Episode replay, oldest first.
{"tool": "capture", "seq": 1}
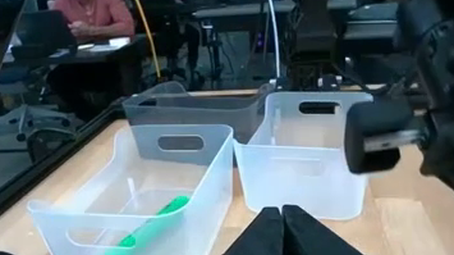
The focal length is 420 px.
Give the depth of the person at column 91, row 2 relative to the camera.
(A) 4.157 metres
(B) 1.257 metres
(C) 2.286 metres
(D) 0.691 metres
C
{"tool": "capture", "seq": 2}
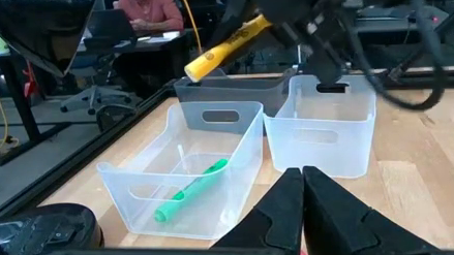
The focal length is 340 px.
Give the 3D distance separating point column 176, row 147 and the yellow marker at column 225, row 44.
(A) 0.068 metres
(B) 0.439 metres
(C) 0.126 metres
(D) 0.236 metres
D
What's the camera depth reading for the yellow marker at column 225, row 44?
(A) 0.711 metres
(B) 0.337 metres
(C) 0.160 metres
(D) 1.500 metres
B
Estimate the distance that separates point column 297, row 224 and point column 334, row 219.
0.009 metres
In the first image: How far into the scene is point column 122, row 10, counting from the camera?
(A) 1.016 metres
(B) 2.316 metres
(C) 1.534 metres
B
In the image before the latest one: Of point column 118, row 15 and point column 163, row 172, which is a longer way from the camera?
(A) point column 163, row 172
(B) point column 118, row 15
B
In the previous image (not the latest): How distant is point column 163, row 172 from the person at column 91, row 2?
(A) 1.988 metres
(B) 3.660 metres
A
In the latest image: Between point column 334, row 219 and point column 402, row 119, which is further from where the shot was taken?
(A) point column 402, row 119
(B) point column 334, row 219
A
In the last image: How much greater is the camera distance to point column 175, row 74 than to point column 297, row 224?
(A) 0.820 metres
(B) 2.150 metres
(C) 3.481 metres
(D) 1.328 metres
B
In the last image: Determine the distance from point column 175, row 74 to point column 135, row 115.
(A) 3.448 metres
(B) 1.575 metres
B
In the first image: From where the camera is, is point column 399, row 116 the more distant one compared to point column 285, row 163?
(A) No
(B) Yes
A
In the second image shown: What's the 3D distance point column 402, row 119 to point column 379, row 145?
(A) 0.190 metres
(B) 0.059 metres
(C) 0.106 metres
C
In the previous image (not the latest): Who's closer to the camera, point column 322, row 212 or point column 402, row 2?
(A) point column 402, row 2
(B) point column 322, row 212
A
